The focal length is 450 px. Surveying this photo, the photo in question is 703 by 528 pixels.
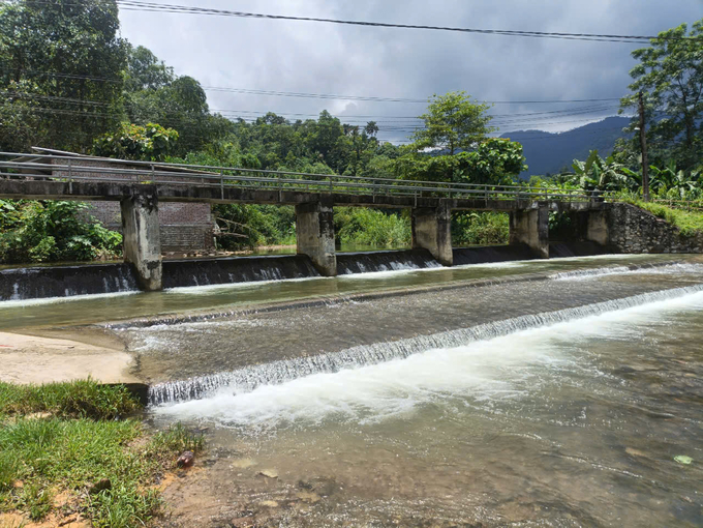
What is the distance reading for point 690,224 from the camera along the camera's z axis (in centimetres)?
2431

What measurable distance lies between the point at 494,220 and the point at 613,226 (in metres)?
7.30

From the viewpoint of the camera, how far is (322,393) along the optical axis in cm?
530

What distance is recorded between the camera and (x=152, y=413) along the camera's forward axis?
4582mm

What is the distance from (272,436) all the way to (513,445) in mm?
2154

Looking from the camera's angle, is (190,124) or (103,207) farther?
(190,124)

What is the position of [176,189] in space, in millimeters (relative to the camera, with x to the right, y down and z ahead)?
(-5453, -2300, 14094)

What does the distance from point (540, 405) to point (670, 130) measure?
4383 centimetres

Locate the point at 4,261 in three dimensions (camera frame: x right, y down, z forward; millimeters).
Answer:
(-14585, -109, 19047)

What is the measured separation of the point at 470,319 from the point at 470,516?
18.5ft

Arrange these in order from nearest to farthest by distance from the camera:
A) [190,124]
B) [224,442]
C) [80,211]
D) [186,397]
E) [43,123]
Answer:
[224,442] < [186,397] < [80,211] < [43,123] < [190,124]

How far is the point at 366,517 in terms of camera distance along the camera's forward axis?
2.92 metres

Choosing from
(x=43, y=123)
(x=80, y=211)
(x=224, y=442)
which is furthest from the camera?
(x=43, y=123)

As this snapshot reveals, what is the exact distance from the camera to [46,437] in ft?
10.6

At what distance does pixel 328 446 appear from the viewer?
155 inches

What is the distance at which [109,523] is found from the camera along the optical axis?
2574mm

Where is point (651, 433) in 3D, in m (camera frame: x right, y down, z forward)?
(2.80, 1.58, 4.22)

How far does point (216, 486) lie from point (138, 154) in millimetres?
30741

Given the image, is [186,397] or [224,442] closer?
[224,442]

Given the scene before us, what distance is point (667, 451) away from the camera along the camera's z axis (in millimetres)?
3857

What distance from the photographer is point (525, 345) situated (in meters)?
7.47

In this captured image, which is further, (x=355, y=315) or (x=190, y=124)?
(x=190, y=124)

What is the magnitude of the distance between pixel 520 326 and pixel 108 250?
1955 cm
